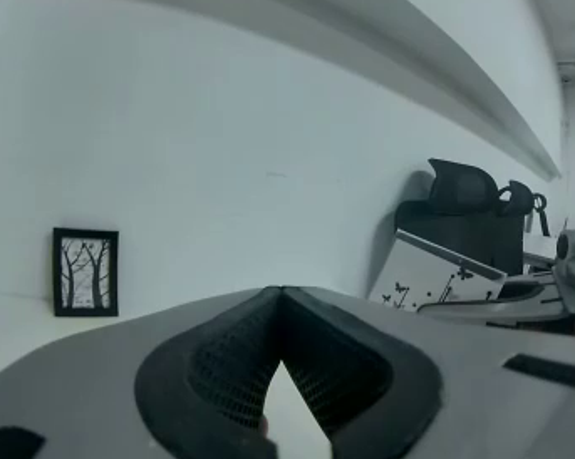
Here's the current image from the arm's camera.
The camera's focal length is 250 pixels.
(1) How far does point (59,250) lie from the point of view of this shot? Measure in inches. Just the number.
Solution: 13.3
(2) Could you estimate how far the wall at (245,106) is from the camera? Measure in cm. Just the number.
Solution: 44.5
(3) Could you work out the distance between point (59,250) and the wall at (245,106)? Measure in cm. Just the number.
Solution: 42.4
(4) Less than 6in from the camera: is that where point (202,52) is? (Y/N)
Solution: N
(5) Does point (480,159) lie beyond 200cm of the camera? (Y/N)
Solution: N
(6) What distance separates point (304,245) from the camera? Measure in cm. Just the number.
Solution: 60.9
